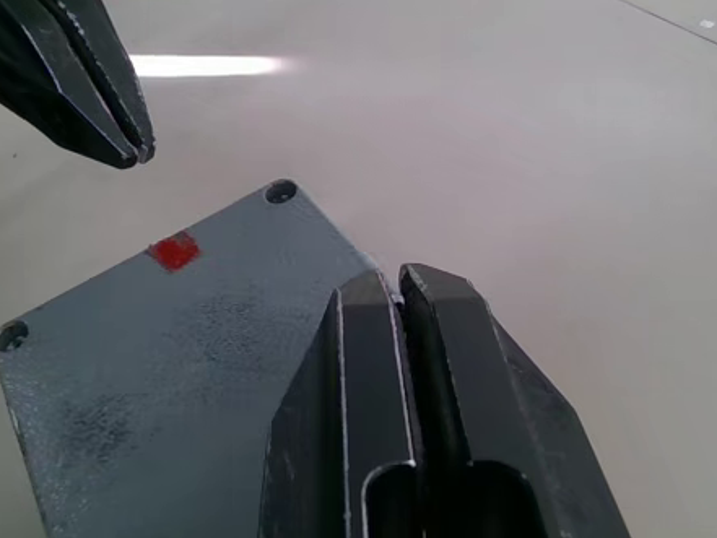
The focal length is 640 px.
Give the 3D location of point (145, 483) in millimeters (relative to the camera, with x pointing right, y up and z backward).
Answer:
(-36, -36, -105)

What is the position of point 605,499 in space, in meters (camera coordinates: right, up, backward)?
(0.023, -0.022, -0.061)

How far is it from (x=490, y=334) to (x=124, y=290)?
0.285 ft

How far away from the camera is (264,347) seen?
118 millimetres

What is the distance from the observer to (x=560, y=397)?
2.71 inches

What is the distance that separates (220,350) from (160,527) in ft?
0.108

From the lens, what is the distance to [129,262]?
0.138 meters

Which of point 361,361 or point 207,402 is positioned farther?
point 207,402

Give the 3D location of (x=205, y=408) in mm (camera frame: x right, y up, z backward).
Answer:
(-27, -25, -112)

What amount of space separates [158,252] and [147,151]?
0.072 feet

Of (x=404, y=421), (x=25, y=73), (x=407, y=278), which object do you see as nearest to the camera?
(x=404, y=421)

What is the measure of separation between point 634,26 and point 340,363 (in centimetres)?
25.4

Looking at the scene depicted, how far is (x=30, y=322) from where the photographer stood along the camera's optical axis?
127 millimetres

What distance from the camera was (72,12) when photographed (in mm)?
130

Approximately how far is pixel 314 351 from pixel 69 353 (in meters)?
0.069

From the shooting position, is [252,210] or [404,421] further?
[252,210]

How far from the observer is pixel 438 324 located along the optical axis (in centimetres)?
7.4

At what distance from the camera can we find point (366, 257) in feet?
0.433

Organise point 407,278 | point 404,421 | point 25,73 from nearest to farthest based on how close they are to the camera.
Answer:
point 404,421
point 407,278
point 25,73

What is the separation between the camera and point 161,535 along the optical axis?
10.0 centimetres

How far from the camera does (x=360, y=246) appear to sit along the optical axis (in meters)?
0.195

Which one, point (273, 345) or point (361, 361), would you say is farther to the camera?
point (273, 345)
